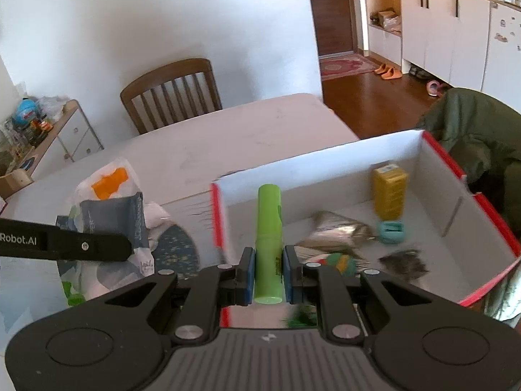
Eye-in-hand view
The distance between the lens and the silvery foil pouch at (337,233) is 30 cm.
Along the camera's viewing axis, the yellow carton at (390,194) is 31 cm out.
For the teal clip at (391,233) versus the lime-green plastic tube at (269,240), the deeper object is the teal clip.
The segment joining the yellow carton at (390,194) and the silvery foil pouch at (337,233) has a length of 9 cm.
